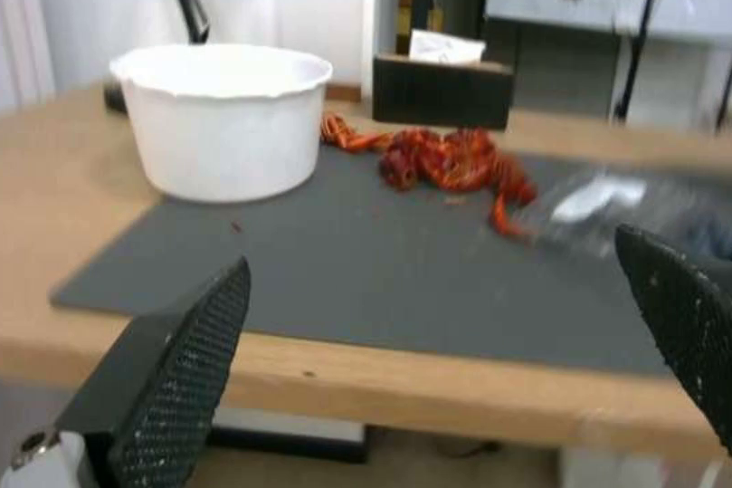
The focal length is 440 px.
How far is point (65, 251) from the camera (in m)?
0.35
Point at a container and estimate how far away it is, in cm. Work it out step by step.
Position in the image: (226, 116)
Endpoints: (131, 123), (319, 123)
Apparent size = 319 - 131 = 188 px
Physical size: about 18.1 cm
Depth = focal length * physical size / apparent size = 440 * 18.1 / 188 = 42.4 cm
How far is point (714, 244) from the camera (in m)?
0.41
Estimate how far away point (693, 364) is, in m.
0.09
